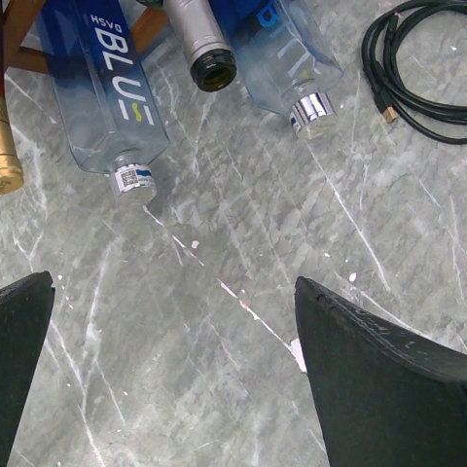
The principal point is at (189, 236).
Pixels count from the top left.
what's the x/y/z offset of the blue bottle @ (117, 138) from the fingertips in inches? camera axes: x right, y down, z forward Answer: (-1.9, -3.5, 6.3)
